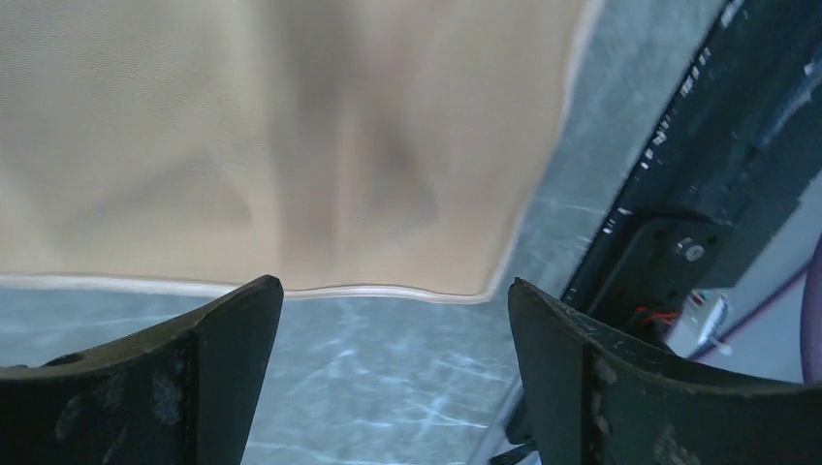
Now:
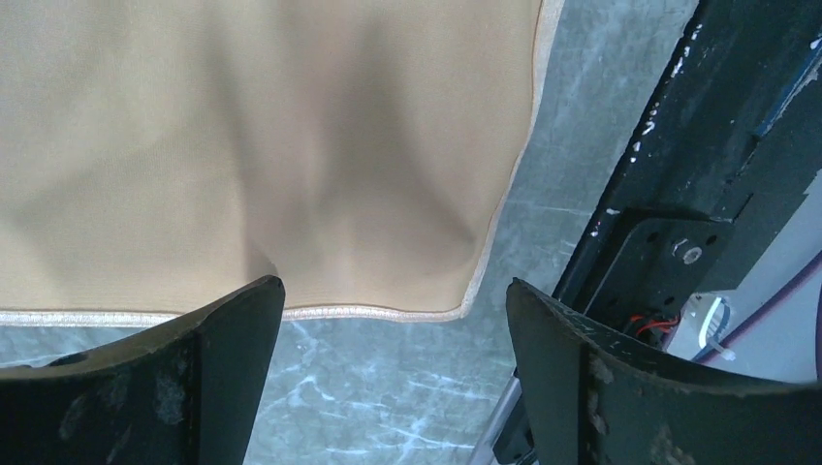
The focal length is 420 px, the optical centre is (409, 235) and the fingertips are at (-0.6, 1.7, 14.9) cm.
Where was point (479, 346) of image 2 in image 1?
[499, 330]
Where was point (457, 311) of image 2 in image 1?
[483, 295]
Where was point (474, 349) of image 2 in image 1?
[494, 332]
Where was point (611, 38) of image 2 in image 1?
[630, 60]
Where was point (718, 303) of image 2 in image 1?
[719, 305]
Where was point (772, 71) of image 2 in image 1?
[769, 90]
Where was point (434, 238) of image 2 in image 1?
[465, 228]
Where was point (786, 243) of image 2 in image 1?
[781, 246]
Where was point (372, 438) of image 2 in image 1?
[396, 412]
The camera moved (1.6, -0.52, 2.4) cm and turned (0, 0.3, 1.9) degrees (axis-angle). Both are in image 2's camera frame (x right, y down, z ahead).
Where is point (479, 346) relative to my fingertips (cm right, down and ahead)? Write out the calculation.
In image 1: (499, 330)
Lens distortion: small
With the camera's turn undone = (499, 330) rotated by (0, -0.3, -1.9) degrees = (500, 327)
Parallax in x = 500 - 479 = 21 px
Pixels from centre = 500 - 409 = 91 px
Depth = (focal length * move right - pixels from centre * move ahead) / parallax = (420 * 1.6 - 91 * 2.4) / 21 = (672 - 218.4) / 21 = 453.6 / 21 = 21.6 cm
Right of the camera = (x - centre x) * depth / focal length = (479 - 409) * 21.6 / 420 = 3.6 cm
Down from the camera = (y - centre y) * depth / focal length = (346 - 235) * 21.6 / 420 = 5.7 cm
From the fingertips = (right, down, depth) - fingertips = (3.6, 5.7, 21.6) - (-0.6, 1.7, 14.9) = (4.2, 4.0, 6.7) cm
Between the fingers? no
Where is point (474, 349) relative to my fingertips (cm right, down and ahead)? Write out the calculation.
In image 1: (494, 332)
Lens distortion: small
With the camera's turn undone = (494, 332) rotated by (0, -0.3, -1.9) degrees = (495, 329)
Parallax in x = 495 - 474 = 21 px
Pixels from centre = 495 - 409 = 86 px
Depth = (focal length * move right - pixels from centre * move ahead) / parallax = (420 * 1.6 - 86 * 2.4) / 21 = (672 - 206.4) / 21 = 465.6 / 21 = 22.2 cm
Right of the camera = (x - centre x) * depth / focal length = (474 - 409) * 22.2 / 420 = 3.4 cm
Down from the camera = (y - centre y) * depth / focal length = (349 - 235) * 22.2 / 420 = 6.0 cm
From the fingertips = (right, down, depth) - fingertips = (3.4, 6.0, 22.2) - (-0.6, 1.7, 14.9) = (4.0, 4.3, 7.3) cm
Between the fingers? no
